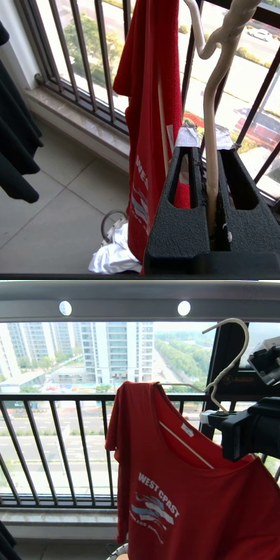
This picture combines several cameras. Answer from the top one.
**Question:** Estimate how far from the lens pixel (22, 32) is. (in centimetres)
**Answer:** approximately 121.5 centimetres

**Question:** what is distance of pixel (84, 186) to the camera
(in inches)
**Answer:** approximately 51.7 inches

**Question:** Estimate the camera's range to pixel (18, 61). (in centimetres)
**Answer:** approximately 129.2 centimetres

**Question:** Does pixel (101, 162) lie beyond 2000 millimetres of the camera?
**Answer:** no

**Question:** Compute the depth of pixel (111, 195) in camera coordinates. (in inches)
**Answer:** approximately 50.1 inches

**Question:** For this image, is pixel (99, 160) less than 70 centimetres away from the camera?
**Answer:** no

